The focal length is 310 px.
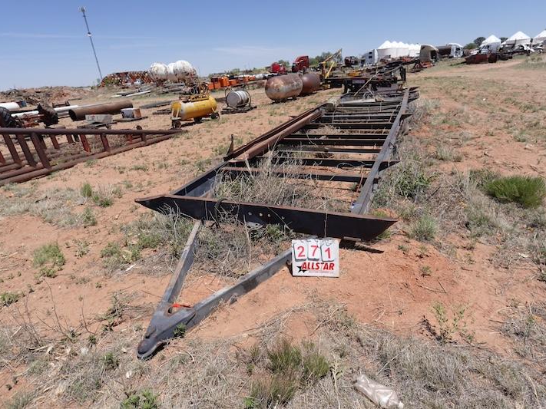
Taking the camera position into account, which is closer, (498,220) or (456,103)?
(498,220)

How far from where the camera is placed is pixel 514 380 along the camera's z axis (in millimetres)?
1563

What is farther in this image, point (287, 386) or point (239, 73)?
point (239, 73)

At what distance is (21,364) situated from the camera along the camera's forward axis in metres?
2.01

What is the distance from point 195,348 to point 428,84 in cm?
1875

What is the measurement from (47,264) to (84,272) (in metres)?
0.53

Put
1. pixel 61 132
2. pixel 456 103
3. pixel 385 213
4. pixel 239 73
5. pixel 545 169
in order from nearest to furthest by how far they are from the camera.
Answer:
pixel 385 213
pixel 545 169
pixel 61 132
pixel 456 103
pixel 239 73

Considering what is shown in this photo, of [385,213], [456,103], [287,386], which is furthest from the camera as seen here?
[456,103]

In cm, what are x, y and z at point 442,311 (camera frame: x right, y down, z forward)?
(114, 72, 204)

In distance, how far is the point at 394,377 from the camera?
169 centimetres

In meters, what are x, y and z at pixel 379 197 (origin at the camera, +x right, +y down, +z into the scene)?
(1.30, -0.08, 3.71)

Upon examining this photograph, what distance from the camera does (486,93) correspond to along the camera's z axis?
465 inches

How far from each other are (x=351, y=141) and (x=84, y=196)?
14.6 feet

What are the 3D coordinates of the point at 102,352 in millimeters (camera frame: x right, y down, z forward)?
(-1095, 953, 2001)

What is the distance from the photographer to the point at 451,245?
9.28 ft

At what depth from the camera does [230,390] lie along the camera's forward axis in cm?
170

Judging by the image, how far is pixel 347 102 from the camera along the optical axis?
8503mm

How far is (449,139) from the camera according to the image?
6287mm

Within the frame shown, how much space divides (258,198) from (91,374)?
6.63 ft

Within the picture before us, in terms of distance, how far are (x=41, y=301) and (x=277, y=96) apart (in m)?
14.0

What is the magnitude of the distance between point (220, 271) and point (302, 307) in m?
0.87

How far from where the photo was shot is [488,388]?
157cm
